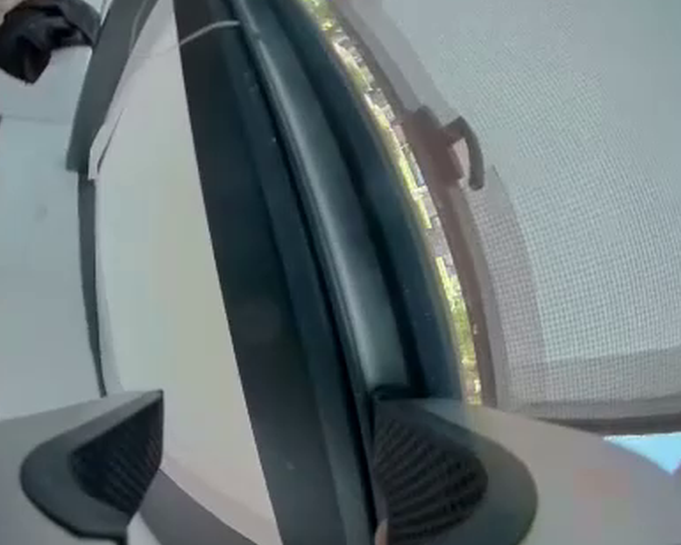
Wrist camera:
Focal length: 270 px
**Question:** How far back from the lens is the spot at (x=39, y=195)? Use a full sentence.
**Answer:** The range from the camera to the spot at (x=39, y=195) is 48.3cm.

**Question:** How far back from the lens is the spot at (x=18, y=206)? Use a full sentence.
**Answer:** The range from the camera to the spot at (x=18, y=206) is 42.9cm.

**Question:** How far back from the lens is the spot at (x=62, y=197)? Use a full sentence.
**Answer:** The range from the camera to the spot at (x=62, y=197) is 54.0cm.

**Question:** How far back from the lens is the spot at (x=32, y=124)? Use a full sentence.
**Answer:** The range from the camera to the spot at (x=32, y=124) is 45.7cm.

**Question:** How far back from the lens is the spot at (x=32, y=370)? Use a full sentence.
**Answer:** The range from the camera to the spot at (x=32, y=370) is 41.0cm.

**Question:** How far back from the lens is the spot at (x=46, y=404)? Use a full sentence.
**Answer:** The range from the camera to the spot at (x=46, y=404) is 41.9cm.

